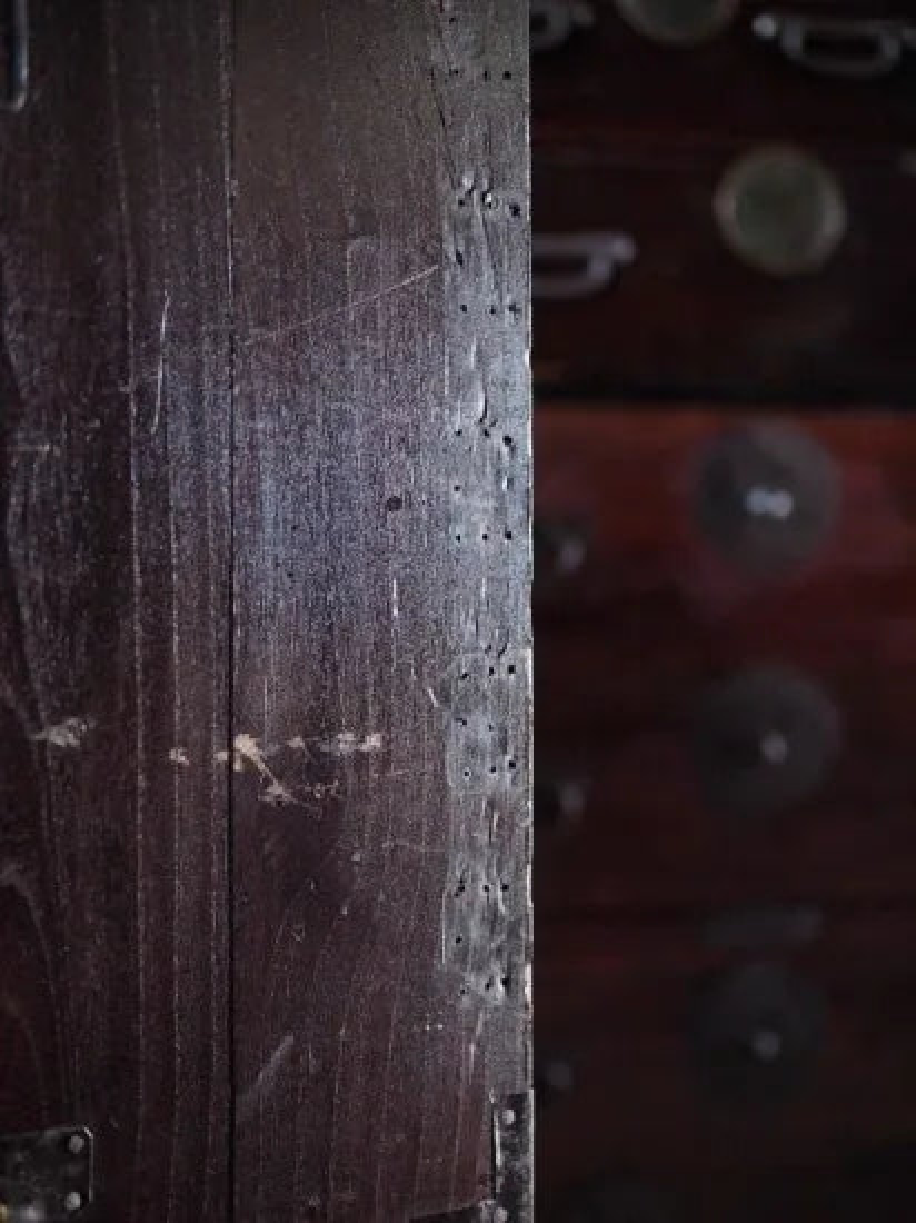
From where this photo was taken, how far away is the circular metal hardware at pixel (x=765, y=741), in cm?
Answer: Its depth is about 111.7 cm.
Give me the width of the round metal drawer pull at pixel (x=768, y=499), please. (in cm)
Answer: Something like 6.9 cm.
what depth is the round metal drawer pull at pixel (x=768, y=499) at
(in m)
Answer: Around 1.120 m.
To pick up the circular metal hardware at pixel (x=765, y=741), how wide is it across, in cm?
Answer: 7.1 cm
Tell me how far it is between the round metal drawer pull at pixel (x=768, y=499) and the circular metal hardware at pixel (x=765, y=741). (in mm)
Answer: Around 110 mm, point to point.
